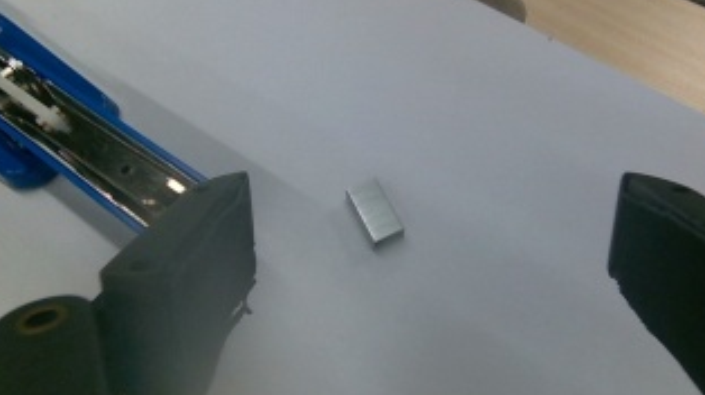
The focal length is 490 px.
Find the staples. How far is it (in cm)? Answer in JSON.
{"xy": [376, 212], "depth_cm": 18.0}
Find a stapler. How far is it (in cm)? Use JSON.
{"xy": [14, 124], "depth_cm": 16.6}
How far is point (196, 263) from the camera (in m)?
0.072
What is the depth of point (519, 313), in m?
0.169
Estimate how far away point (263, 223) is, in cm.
18.4
